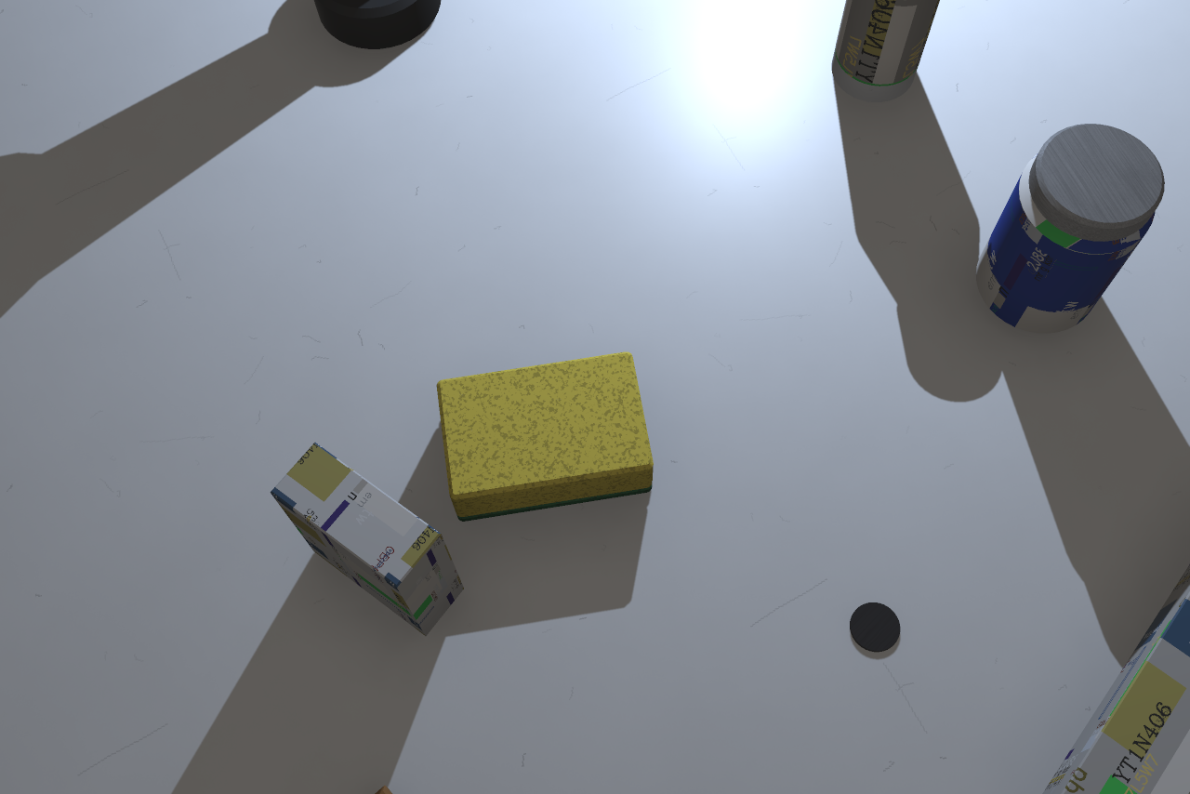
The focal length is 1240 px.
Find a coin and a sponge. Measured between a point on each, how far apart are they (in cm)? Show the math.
Coin: at (875, 627), depth ~ 60.2 cm
Sponge: at (544, 436), depth ~ 61.2 cm
Difference across the image ~ 18.6 cm
Depth difference = 61.2 - 60.2 = 1.0 cm
Straight-line distance = sqrt(difference across the image**2 + depth difference**2) = sqrt(18.6**2 + 1.0**2) = 18.6 cm
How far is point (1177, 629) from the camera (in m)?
0.563
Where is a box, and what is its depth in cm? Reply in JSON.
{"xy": [370, 537], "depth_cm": 53.7}
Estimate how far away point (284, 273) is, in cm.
69.5
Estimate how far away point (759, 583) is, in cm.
61.5
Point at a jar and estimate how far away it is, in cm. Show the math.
Position in the image: (1069, 227)
Edges: (1001, 318), (1131, 135)
Span in pixels = sqrt((1131 - 1001)**2 + (318 - 135)**2) = 224 px
Physical span ~ 11.5 cm
Depth = focal length * physical span / span in pixels = 1240 * 11.5 / 224 = 63.7 cm
